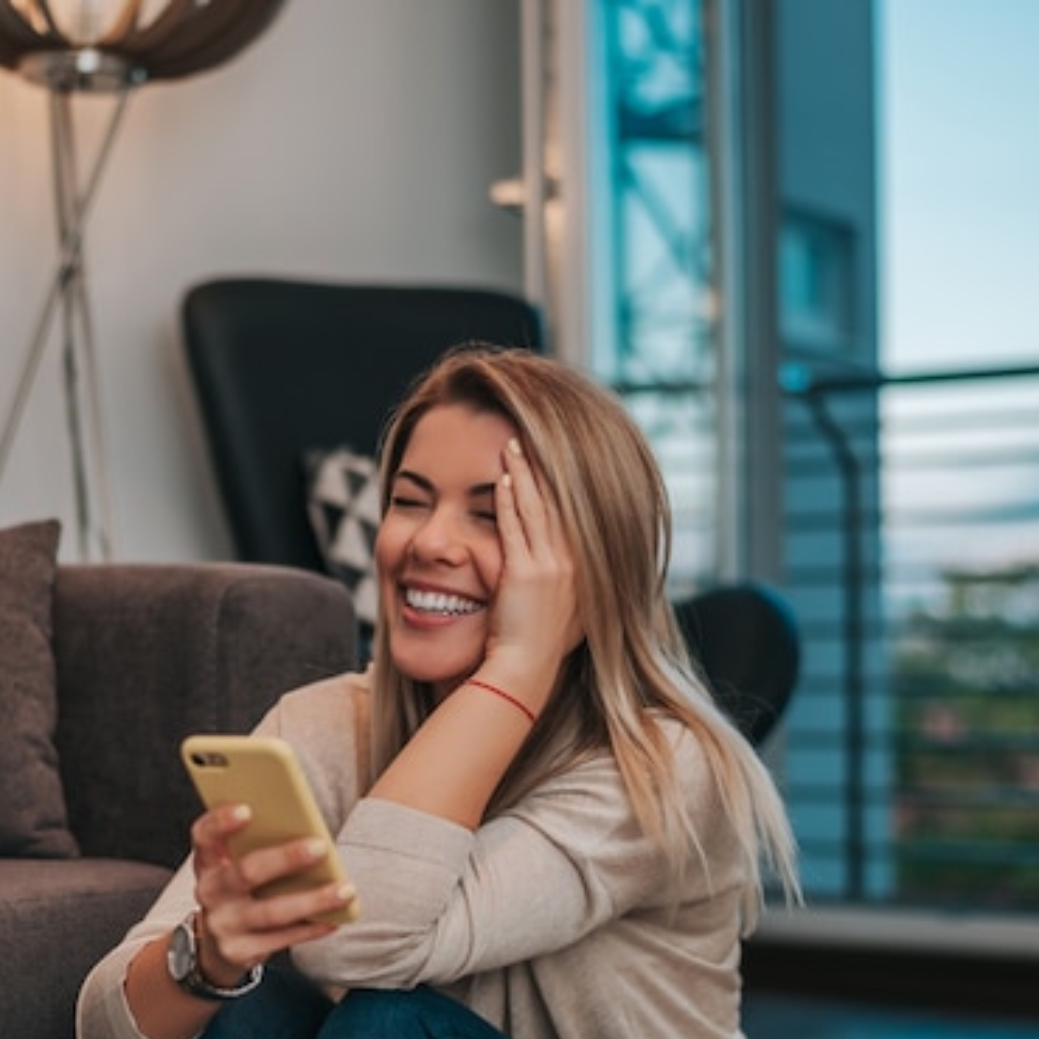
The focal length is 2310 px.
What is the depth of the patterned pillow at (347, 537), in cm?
323.6
